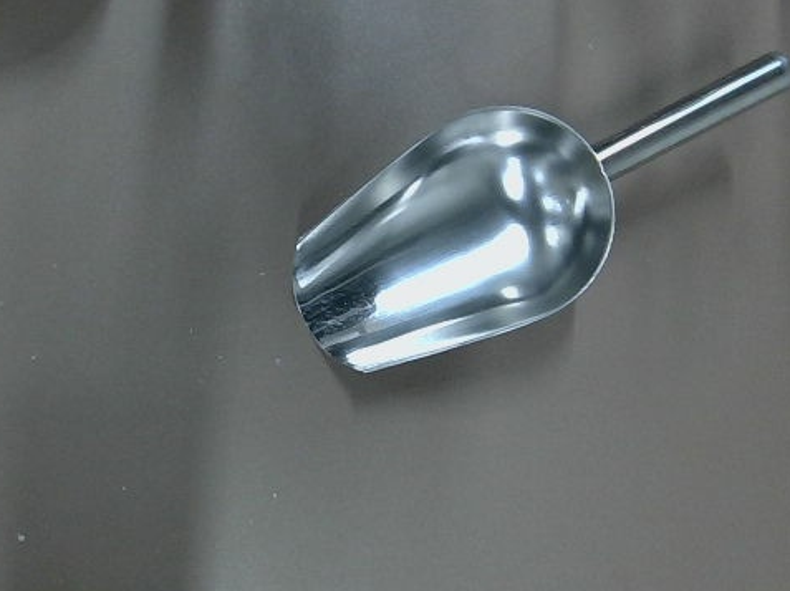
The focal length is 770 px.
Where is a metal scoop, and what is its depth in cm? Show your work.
Location: (481, 232)
Edge pixels: (307, 324), (787, 62)
Size in the image = sqrt((787 - 307)**2 + (324 - 62)**2) = 547 px
True size ~ 24.1 cm
Distance = focal length * true size / size in the image = 770 * 24.1 / 547 = 33.9 cm
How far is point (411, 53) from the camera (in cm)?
38.4
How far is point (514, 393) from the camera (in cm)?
36.9
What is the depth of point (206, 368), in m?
0.364
